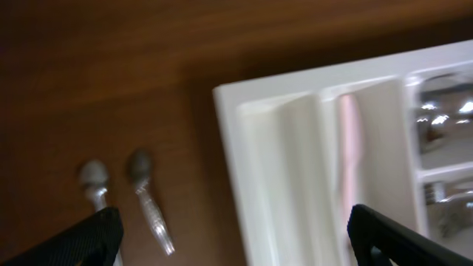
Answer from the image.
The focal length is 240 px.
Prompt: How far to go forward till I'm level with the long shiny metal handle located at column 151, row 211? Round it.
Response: 14cm

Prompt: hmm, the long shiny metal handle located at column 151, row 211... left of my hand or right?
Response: Left

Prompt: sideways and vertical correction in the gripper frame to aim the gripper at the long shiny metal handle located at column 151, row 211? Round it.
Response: 10cm left, 13cm down

